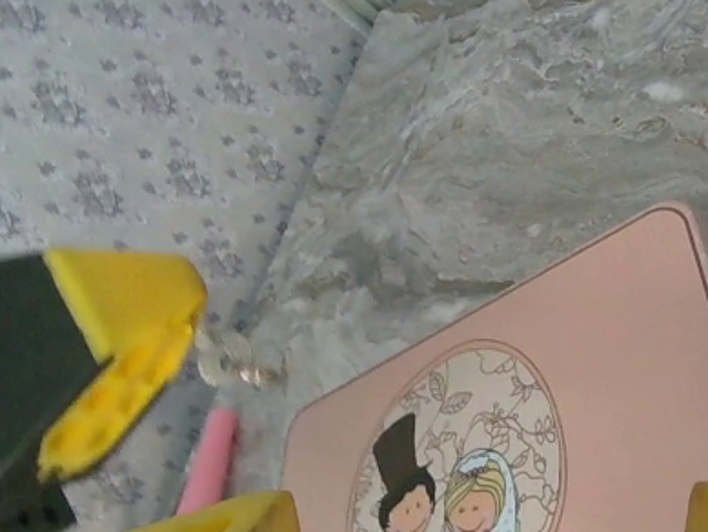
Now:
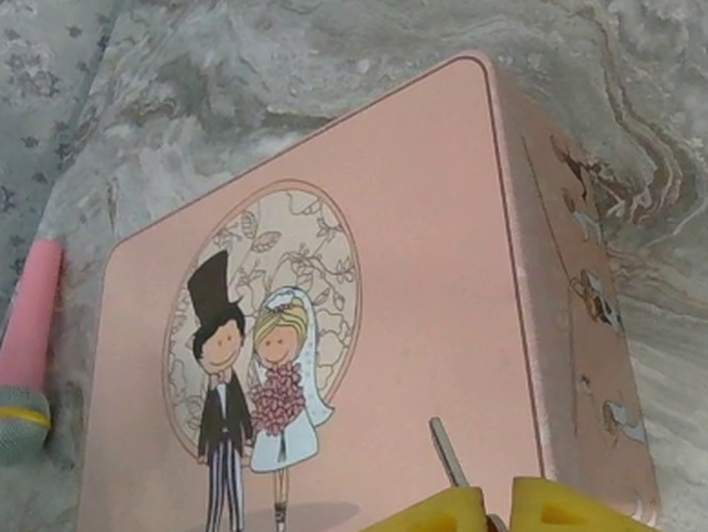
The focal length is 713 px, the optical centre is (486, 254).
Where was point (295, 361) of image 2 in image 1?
[493, 530]
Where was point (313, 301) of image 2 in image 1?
[511, 464]
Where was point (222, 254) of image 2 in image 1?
[410, 416]
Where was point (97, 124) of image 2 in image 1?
[274, 299]
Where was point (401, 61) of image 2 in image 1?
[572, 223]
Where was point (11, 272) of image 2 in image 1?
[186, 441]
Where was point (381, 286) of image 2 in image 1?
[589, 443]
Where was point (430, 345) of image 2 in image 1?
[654, 507]
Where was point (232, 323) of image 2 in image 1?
[420, 489]
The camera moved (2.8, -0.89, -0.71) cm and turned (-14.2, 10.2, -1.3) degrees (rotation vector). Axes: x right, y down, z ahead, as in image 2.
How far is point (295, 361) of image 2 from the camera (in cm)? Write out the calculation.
Same point in image 1: (493, 530)
Lens distortion: small
Corrected for the turn = (493, 530) rotated by (14.2, -10.2, 1.3) degrees = (364, 342)
Parallax in x = 364 - 295 = 69 px
Pixels from centre = 364 - 486 = -122 px
Depth = (focal length * move right - pixels from centre * move ahead) / parallax = (713 * 2.8 - (-122) * (-0.71)) / 69 = (1996.4 - 86.62) / 69 = 1909.78 / 69 = 27.7 cm
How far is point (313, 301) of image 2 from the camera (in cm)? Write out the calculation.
Same point in image 1: (511, 464)
Lens distortion: small
Corrected for the turn = (511, 464) rotated by (14.2, -10.2, 1.3) degrees = (382, 281)
Parallax in x = 382 - 313 = 69 px
Pixels from centre = 382 - 486 = -104 px
Depth = (focal length * move right - pixels from centre * move ahead) / parallax = (713 * 2.8 - (-104) * (-0.71)) / 69 = (1996.4 - 73.84) / 69 = 1922.56 / 69 = 27.9 cm
